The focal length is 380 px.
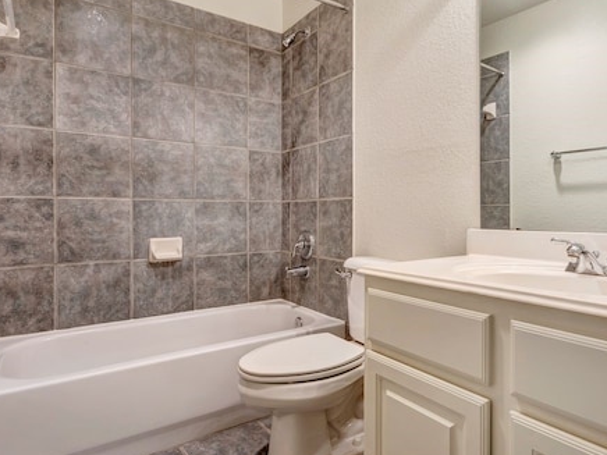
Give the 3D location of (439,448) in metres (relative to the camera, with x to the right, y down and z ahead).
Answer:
(0.32, 0.51, 0.87)

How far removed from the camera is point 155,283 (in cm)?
216

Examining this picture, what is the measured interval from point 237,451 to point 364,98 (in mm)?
1656

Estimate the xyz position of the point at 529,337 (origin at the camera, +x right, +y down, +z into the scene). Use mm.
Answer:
(430, 208, 686)

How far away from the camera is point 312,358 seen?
4.78 ft

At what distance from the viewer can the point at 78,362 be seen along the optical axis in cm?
194

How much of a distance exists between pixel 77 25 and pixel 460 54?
1816 millimetres

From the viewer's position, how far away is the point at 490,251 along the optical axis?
4.11 feet

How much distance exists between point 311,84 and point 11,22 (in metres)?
1.33

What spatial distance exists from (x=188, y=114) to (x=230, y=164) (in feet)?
1.18

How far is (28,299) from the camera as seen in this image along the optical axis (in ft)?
6.23

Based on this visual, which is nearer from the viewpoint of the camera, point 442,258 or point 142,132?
point 442,258

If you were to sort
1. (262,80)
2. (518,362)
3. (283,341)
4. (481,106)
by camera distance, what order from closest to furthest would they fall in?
(518,362) → (481,106) → (283,341) → (262,80)

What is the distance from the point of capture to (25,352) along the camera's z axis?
180cm

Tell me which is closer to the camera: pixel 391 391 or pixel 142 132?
pixel 391 391

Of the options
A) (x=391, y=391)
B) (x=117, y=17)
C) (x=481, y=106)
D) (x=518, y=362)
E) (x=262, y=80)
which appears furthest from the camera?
(x=262, y=80)

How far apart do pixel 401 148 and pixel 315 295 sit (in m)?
1.02

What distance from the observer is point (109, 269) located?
6.74 ft

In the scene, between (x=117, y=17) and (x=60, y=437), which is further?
(x=117, y=17)

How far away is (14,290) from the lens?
187 centimetres

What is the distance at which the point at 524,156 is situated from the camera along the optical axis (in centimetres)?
122

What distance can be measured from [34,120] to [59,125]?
0.31 feet

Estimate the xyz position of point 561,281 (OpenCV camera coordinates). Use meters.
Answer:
(0.69, 0.14, 0.94)
